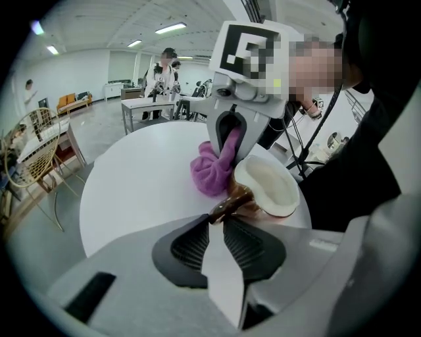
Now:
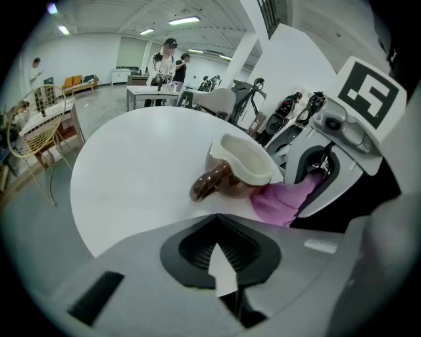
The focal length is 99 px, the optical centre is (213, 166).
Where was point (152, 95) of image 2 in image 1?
[148, 106]
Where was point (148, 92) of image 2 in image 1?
[144, 104]
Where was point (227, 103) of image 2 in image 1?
hidden
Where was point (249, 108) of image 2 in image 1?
hidden
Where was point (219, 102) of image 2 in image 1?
hidden
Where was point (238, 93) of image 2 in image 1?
hidden
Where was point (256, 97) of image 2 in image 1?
hidden
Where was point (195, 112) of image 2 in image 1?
[198, 127]
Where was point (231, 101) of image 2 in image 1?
hidden
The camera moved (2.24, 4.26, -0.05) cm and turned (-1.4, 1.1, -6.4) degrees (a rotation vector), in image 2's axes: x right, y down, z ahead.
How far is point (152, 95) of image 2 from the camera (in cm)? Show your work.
Match in image 1: (148, 106)
Lens distortion: too large to triangulate
Depth: about 96.4 cm
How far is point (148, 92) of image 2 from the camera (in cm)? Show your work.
Match in image 1: (144, 104)
Lens distortion: too large to triangulate
Depth: about 91.2 cm
